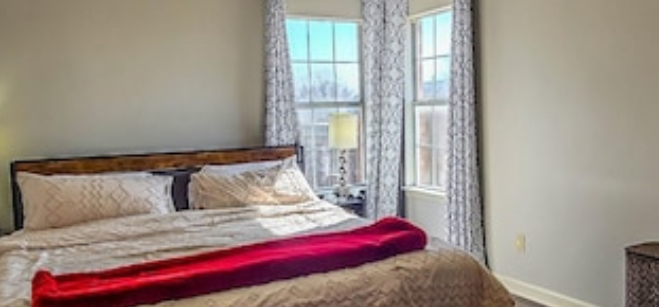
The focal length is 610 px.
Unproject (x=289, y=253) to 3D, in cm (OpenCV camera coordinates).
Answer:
(-16, 41, 255)

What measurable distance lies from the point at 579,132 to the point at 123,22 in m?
3.16

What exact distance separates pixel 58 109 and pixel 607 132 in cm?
352

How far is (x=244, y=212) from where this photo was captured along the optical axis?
12.6 feet

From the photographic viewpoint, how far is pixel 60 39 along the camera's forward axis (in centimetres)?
423

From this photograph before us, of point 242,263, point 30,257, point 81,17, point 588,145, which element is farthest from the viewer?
point 81,17

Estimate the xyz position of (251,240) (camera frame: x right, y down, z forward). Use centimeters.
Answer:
(-40, 45, 317)

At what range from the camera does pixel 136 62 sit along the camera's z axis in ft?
14.7

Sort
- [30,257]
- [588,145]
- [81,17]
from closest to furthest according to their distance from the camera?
1. [30,257]
2. [588,145]
3. [81,17]

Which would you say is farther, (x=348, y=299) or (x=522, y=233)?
(x=522, y=233)

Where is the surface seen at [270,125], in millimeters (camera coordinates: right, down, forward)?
(-456, -215, 4839)

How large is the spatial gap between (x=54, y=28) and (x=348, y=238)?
2.66m

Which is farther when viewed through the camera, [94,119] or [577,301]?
[94,119]

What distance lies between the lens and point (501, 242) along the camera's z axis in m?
4.28

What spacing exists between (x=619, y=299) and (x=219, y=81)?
3165mm

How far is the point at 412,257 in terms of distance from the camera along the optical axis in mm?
2701

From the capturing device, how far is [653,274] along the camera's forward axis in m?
2.83

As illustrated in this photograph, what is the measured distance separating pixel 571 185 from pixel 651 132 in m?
0.63

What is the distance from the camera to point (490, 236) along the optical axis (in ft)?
14.4

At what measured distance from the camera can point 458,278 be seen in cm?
270

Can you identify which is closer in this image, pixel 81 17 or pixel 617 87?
pixel 617 87

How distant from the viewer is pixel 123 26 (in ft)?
14.5

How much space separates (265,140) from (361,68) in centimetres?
113
